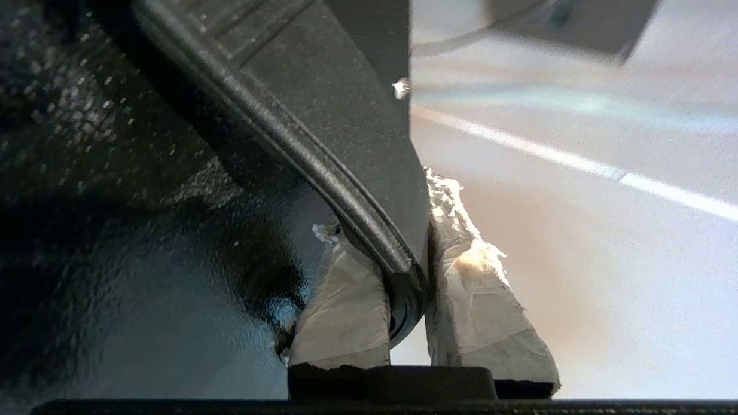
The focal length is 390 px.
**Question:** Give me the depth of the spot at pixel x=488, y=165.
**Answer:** It's about 48.4 cm away.

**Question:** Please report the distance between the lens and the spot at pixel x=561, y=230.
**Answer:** The camera is 44.7 cm from the spot at pixel x=561, y=230.

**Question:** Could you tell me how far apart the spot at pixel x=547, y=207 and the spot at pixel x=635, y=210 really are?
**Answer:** I'd say 8.9 cm.

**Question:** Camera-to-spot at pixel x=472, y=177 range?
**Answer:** The spot at pixel x=472, y=177 sits about 48.7 cm away.

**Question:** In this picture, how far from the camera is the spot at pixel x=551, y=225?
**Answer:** About 45.1 cm from the camera.

